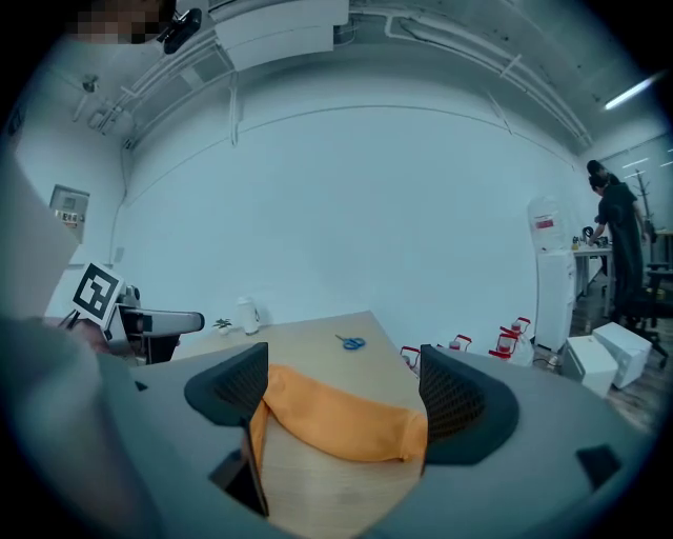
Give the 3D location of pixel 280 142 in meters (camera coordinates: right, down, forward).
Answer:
(-0.375, -0.829, 0.850)

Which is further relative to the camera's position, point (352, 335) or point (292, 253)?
point (292, 253)

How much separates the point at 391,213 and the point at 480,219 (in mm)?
651

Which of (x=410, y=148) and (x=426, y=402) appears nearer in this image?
(x=426, y=402)

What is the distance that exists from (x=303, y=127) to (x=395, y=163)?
0.66 meters

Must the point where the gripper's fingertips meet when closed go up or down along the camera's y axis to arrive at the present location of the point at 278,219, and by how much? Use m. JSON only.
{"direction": "up", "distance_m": 0.335}

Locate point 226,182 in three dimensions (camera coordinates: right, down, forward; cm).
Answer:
(-73.7, -57.5, 85.7)

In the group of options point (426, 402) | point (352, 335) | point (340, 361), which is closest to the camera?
point (426, 402)

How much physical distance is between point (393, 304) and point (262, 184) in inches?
41.31

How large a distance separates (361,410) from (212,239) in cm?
114.1

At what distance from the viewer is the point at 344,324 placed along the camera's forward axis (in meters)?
0.71

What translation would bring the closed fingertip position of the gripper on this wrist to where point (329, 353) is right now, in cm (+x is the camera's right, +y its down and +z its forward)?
(-1.8, 21.5, 36.8)

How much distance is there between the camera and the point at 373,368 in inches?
14.05

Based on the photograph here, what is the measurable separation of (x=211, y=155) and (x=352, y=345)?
1532 mm

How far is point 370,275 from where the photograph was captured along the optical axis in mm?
848

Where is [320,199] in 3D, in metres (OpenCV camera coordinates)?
(-0.097, -0.391, 0.849)

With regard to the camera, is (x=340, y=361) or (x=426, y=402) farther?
(x=340, y=361)

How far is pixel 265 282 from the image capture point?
0.86 m

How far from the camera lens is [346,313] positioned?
852mm

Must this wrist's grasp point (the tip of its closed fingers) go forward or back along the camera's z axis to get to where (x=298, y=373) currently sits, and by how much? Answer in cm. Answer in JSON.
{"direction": "forward", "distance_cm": 26.3}

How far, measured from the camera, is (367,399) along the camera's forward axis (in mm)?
257

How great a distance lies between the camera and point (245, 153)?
2.802 ft

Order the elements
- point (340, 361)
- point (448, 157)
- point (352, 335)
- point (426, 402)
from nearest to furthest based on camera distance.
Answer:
point (426, 402) < point (340, 361) < point (352, 335) < point (448, 157)

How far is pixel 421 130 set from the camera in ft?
2.74

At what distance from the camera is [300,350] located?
52.0cm

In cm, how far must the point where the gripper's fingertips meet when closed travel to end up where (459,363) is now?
8.1

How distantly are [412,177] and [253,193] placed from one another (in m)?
0.97
